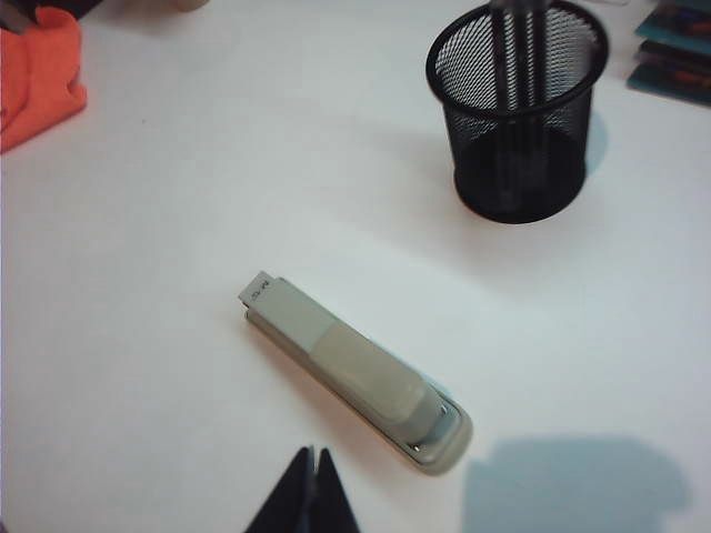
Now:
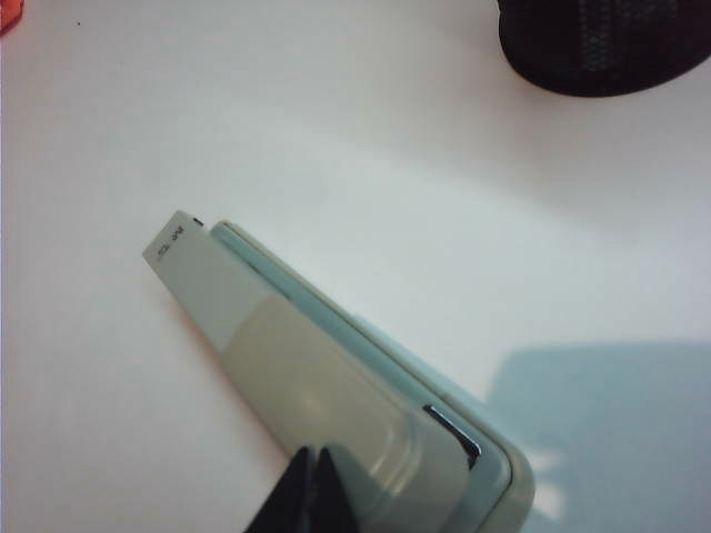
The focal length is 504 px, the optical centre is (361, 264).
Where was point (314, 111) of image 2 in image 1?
[341, 212]
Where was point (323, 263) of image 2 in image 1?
[350, 307]
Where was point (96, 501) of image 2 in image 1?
[198, 455]
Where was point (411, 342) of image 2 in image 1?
[406, 354]
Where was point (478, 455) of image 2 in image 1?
[445, 413]
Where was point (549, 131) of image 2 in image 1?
[482, 240]
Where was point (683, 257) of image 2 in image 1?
[546, 311]
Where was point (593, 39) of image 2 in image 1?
[505, 195]
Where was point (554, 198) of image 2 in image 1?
[484, 277]
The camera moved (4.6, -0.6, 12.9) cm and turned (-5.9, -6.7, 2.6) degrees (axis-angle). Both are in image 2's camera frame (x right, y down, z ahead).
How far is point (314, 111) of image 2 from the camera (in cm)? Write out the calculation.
Match in image 1: (341, 212)
Lens distortion: small
With the camera's turn undone = (341, 212) rotated by (5.9, 6.7, -2.6) degrees = (397, 158)
Parallax in x = 397 - 314 = 83 px
Pixels from centre = 397 - 361 = 36 px
Depth = (focal length * move right - pixels from centre * move ahead) / parallax = (504 * 4.6 - 36 * 12.9) / 83 = (2318.4 - 464.4) / 83 = 1854 / 83 = 22.3 cm
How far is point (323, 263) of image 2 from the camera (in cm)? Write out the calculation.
Match in image 1: (350, 307)
Lens distortion: small
With the camera's turn undone = (350, 307) rotated by (5.9, 6.7, -2.6) degrees = (410, 254)
Parallax in x = 410 - 323 = 87 px
Pixels from centre = 410 - 361 = 49 px
Depth = (focal length * move right - pixels from centre * move ahead) / parallax = (504 * 4.6 - 49 * 12.9) / 87 = (2318.4 - 632.1) / 87 = 1686.3 / 87 = 19.4 cm
